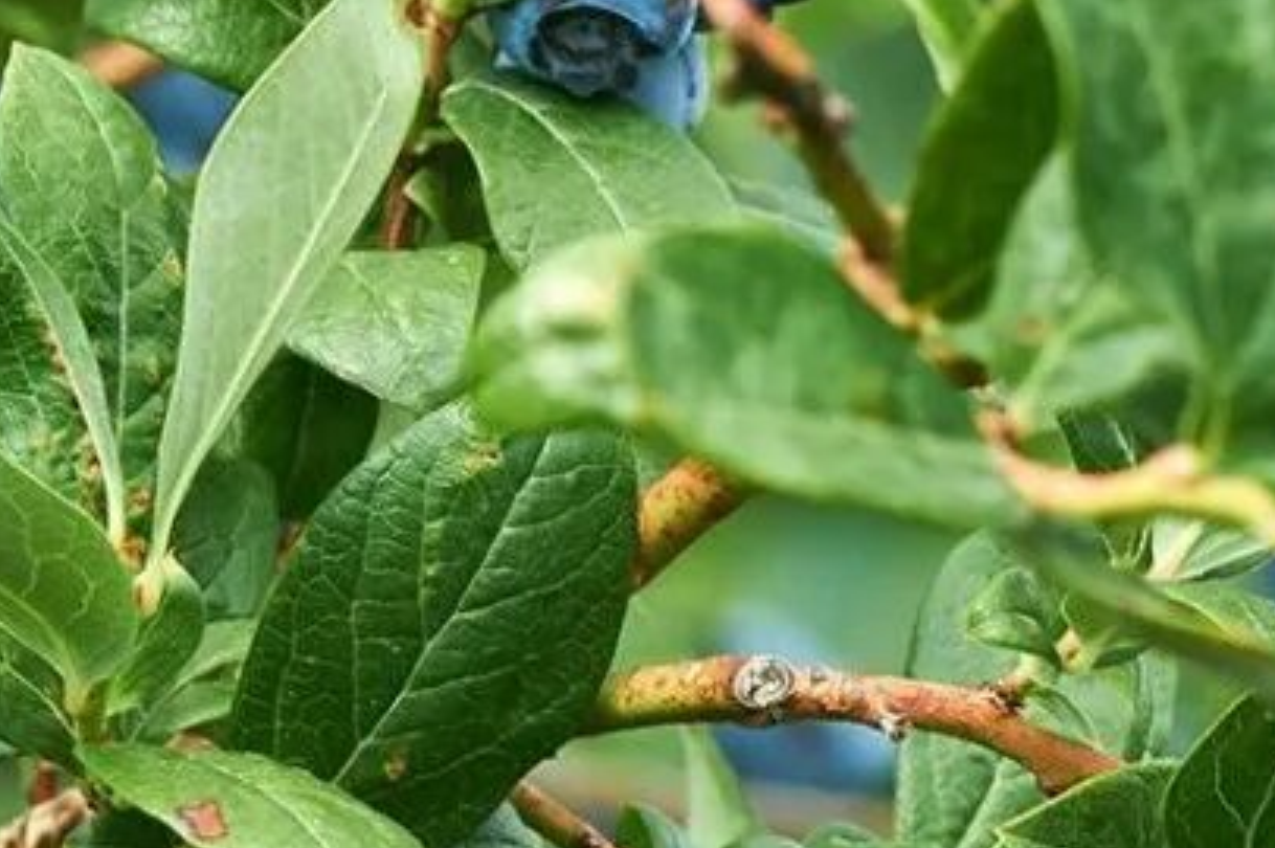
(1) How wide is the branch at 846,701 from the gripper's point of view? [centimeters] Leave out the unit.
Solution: 0.3
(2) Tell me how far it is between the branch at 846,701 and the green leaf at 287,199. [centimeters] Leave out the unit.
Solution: 4.9
